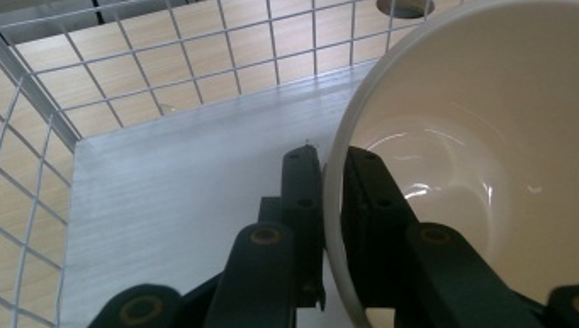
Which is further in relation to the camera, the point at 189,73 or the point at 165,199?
the point at 189,73

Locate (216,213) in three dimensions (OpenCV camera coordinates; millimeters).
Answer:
(-36, 24, 183)

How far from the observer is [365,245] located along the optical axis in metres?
0.078

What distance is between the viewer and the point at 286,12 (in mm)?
319

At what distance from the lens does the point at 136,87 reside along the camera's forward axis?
270 millimetres

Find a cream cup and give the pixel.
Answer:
(494, 162)

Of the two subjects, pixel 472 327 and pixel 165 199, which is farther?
pixel 165 199

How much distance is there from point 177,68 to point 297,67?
0.093 m

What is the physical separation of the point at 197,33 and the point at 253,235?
27.7cm

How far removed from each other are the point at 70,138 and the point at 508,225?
0.789 feet

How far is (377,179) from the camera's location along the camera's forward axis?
0.286 ft

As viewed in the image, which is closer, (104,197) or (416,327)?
(416,327)

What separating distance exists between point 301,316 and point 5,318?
0.138m

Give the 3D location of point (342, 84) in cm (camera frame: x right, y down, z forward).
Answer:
(3.4, -5.1, 23.6)

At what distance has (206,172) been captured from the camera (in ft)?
0.653

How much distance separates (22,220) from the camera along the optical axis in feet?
0.678

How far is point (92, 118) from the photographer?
9.84 inches

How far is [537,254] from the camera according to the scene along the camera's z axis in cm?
14.7
